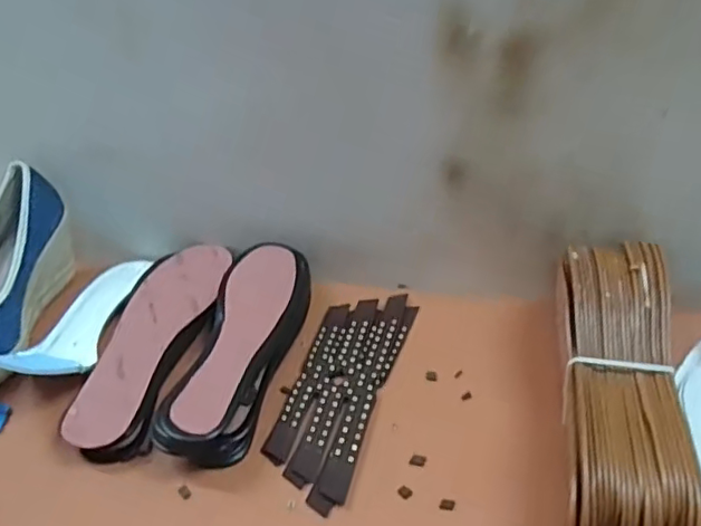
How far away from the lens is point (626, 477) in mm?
398

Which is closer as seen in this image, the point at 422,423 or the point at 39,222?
the point at 422,423

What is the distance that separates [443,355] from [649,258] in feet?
0.603

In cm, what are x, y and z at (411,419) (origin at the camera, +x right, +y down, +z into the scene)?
(4.8, 12.3, 50.8)

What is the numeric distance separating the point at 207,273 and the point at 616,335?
37.5cm

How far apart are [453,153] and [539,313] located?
0.554 feet

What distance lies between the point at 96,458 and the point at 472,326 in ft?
1.096

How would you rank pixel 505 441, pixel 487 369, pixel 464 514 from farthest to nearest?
1. pixel 487 369
2. pixel 505 441
3. pixel 464 514

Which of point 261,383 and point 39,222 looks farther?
point 39,222

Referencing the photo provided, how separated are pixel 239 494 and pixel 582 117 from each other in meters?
0.399

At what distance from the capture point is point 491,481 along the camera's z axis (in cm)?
46.3

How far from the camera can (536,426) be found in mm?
499

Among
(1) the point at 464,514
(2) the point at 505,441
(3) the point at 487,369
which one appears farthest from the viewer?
(3) the point at 487,369

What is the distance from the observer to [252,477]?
1.561 feet

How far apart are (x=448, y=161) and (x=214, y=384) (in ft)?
0.890

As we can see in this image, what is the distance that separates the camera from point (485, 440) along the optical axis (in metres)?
0.493

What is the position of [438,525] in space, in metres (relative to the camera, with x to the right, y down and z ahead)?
(0.060, 0.178, 0.440)

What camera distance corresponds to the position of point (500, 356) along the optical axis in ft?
1.826

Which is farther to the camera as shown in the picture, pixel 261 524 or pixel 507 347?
pixel 507 347

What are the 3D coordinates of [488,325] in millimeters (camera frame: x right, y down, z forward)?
(126, 57, 587)

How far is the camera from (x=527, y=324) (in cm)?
58.3

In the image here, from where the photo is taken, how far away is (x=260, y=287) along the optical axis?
57.0 cm

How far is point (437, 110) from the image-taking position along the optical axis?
53.2 centimetres
